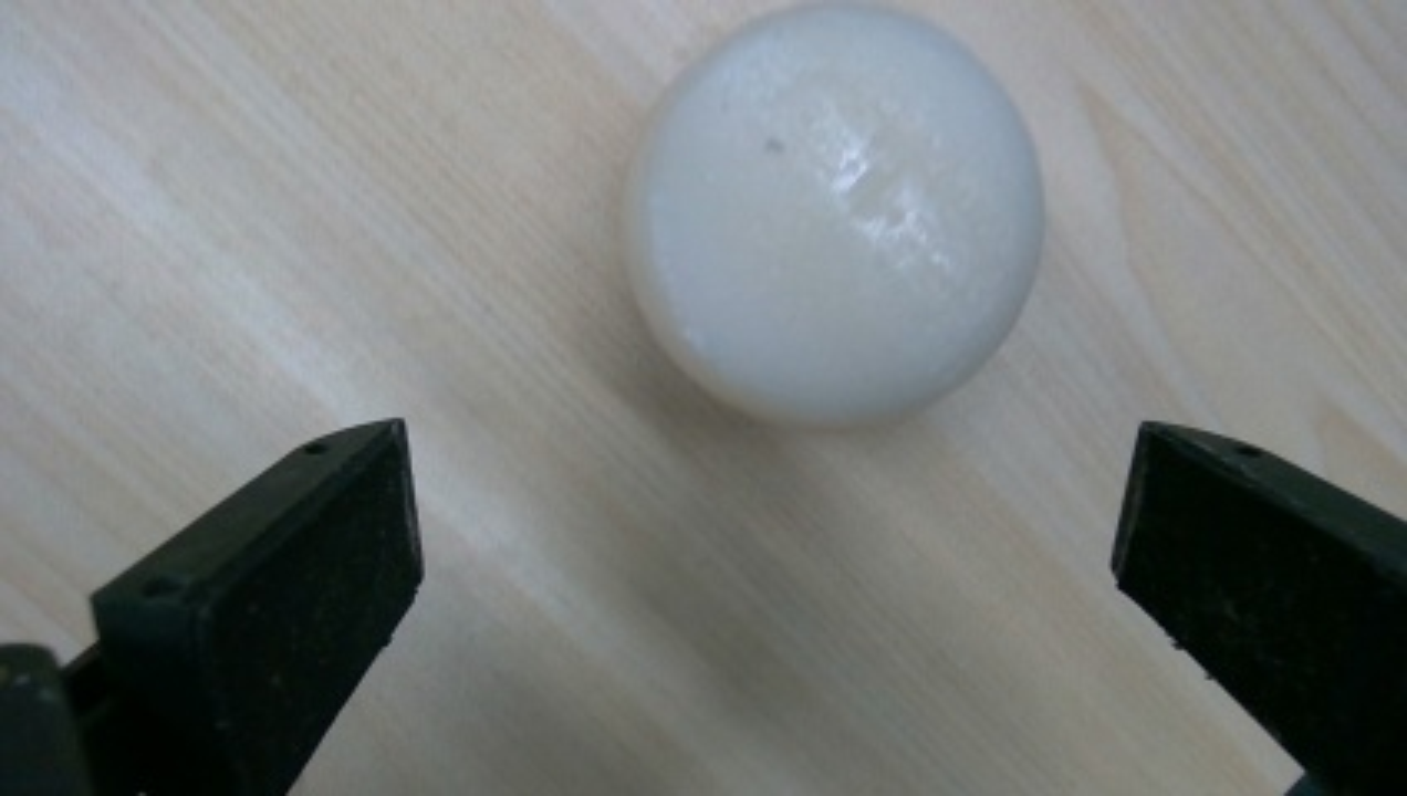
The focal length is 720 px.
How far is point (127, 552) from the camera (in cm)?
13.0
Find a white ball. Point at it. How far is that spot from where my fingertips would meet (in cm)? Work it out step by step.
Where the fingertips would meet: pixel (759, 439), depth ≈ 11.2 cm
White ball: pixel (834, 207), depth ≈ 10.1 cm
Forward = object depth − fingertip depth = 10.1 − 11.2 = -1.1 cm
Right of the fingertips ≈ 1.0 cm
Down from the fingertips ≈ -3.3 cm
Total distance = √(forward² + right² + down²) = √((-1.1)² + 1.0² + (-3.3)²) = 3.6 cm
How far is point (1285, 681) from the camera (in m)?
0.067
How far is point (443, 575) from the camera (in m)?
0.136
